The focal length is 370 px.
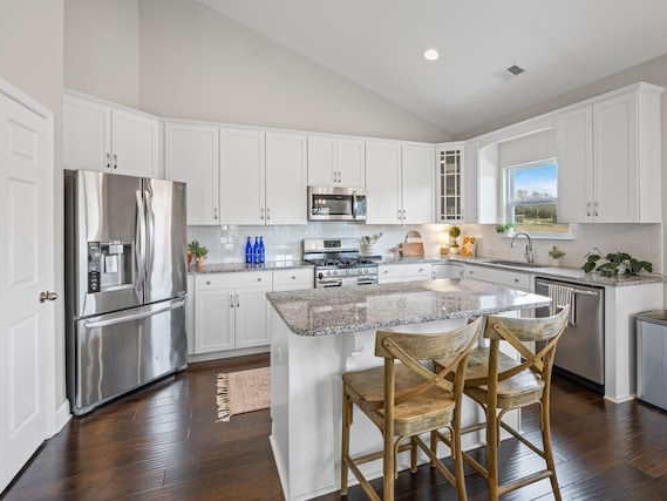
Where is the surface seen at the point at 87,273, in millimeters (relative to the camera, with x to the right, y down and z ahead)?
(-1828, 175, 2805)

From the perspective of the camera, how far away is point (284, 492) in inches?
75.5

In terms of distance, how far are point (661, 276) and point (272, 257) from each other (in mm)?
3902

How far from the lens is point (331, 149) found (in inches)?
182

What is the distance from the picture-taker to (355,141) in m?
4.74

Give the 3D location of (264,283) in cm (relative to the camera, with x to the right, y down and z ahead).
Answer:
(-75, 36, 406)

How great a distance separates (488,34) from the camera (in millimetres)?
3454

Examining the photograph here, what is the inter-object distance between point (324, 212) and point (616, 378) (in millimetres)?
3237

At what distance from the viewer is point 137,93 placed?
4136 millimetres

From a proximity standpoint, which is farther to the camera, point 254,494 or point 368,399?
point 254,494

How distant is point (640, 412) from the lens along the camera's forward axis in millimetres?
2686

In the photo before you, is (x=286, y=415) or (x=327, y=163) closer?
(x=286, y=415)

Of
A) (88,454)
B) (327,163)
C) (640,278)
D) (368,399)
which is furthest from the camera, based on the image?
(327,163)

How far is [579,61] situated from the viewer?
3.42 m

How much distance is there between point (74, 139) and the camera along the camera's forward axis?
317cm

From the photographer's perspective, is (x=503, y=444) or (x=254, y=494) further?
(x=503, y=444)

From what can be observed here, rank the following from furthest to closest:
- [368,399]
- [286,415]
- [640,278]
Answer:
[640,278]
[286,415]
[368,399]

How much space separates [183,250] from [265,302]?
40.1 inches

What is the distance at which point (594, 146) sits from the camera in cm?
327

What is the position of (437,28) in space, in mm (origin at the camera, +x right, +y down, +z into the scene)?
(1015, -2152, 3582)

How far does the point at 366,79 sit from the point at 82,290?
404cm

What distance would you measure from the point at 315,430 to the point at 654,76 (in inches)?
153

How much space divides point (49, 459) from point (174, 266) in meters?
1.64
